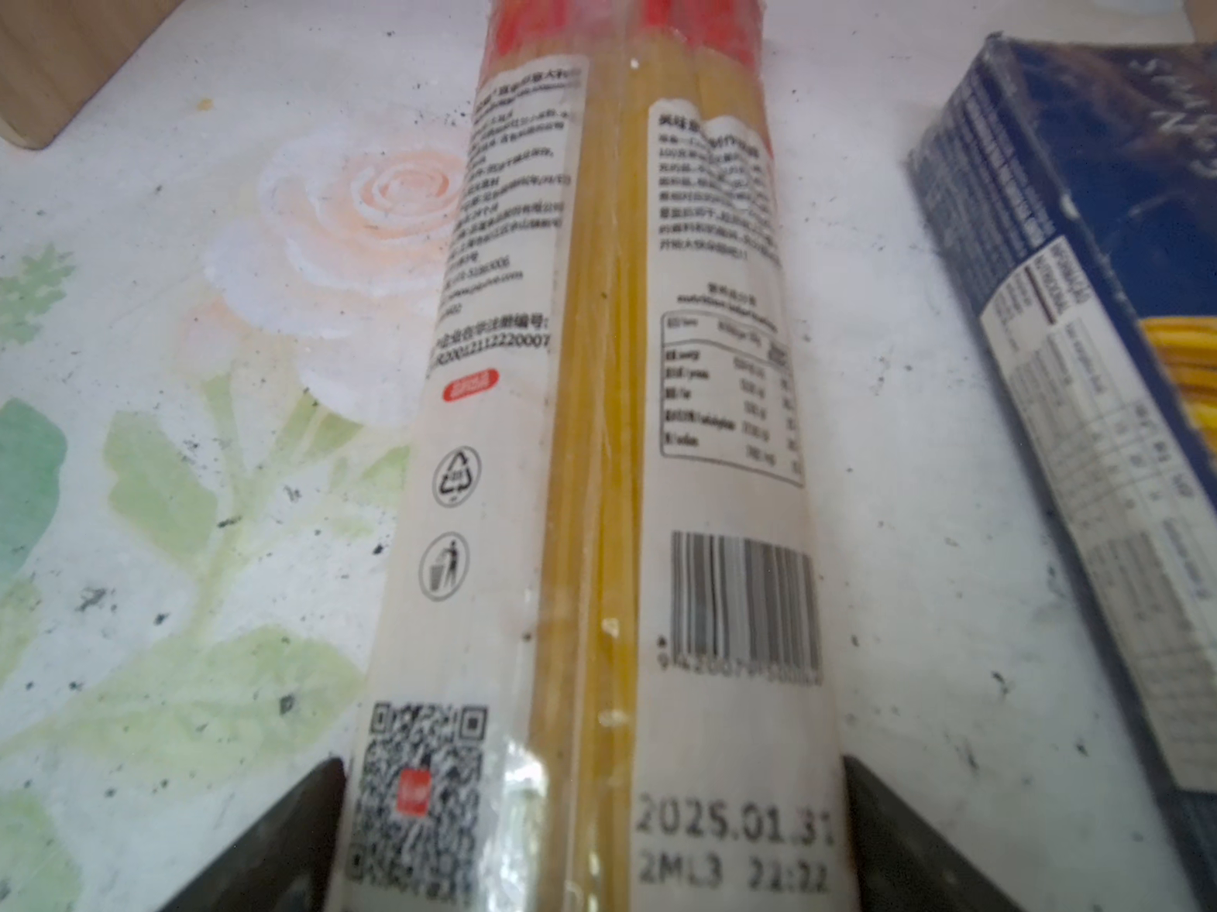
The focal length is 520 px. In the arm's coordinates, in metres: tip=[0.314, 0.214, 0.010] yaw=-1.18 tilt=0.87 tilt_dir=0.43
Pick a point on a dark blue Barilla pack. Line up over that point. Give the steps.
Dark blue Barilla pack: at (1134, 198)
Going straight down, the gripper lands at: (580, 789)
Offset right in the image ≈ 0.113 m
Offset up in the image ≈ 0.099 m
Image right, in the arm's axes = (cos(yaw), sin(yaw)) = (cos(-1.18), sin(-1.18)) = (0.381, -0.925)
Image up, in the arm's axes = (-sin(yaw), cos(yaw)) = (0.925, 0.381)
Move = offset right × image right + offset up × image up = 0.113 × (0.381, -0.925) + 0.099 × (0.925, 0.381) = (0.135, -0.067) m
Goal = tip + move = (0.314, 0.214) + (0.135, -0.067) = (0.449, 0.147) m
Length of the move = √(0.135² + (-0.067)²) = 0.151 m
Lined up before the move (within 0.02 m)? 0.151 ≥ 0.02, so no
